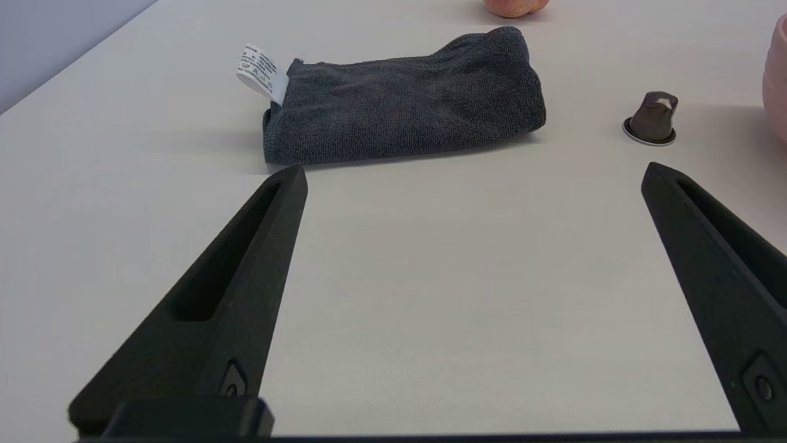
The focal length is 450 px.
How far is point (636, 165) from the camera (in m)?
0.290
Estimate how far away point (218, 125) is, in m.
0.318
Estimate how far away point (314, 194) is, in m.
0.265
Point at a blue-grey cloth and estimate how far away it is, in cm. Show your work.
Location: (454, 100)
Opposite edges: (263, 122), (538, 80)
Apparent size = √((538 − 263)² + (122 − 80)²) = 278 px
True size ≈ 18.0 cm
Depth = focal length × true size / apparent size = 450 × 18.0 / 278 = 29.1 cm
